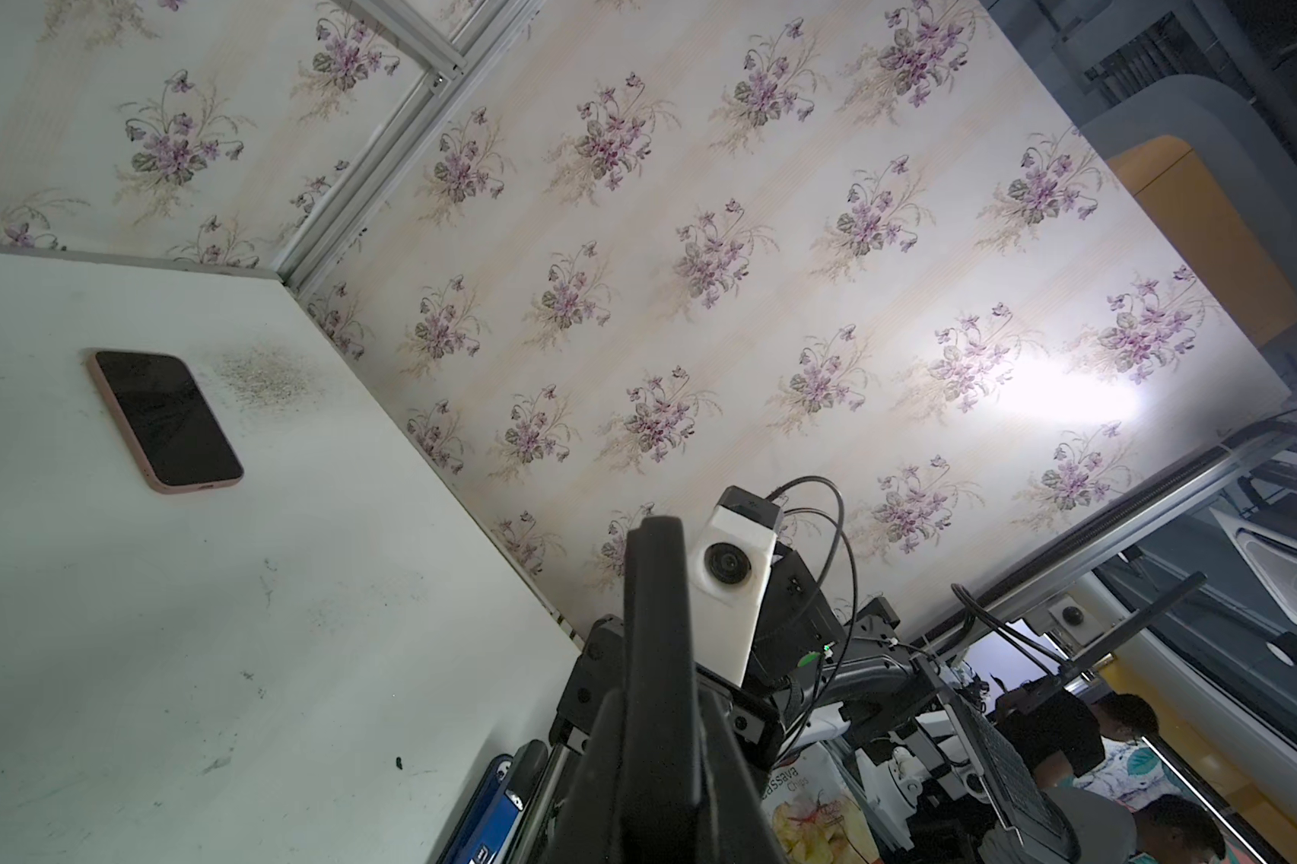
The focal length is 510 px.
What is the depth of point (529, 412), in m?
0.828
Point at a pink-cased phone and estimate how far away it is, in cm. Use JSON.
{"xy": [166, 420], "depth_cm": 48.9}
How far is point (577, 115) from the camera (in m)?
0.741
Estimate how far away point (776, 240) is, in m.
0.736
